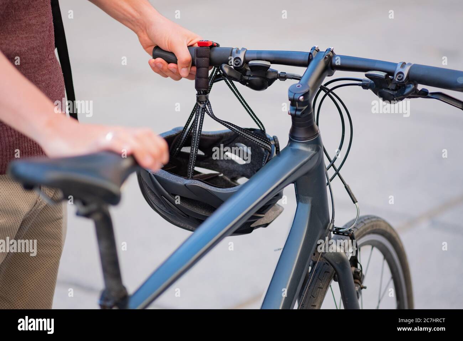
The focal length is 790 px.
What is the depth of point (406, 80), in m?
1.316
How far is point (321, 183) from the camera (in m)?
1.391
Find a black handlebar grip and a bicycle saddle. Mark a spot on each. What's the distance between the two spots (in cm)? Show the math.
Black handlebar grip: at (214, 56), depth ≈ 146.1 cm
Bicycle saddle: at (77, 175), depth ≈ 96.8 cm
Offset in the image plane ≈ 26.5 cm
Depth offset = 146.1 − 96.8 = 49.3 cm
Total distance = √(offset in the image plane² + depth offset²) = √(26.5² + 49.3²) = 56.0 cm
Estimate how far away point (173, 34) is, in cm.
150.7
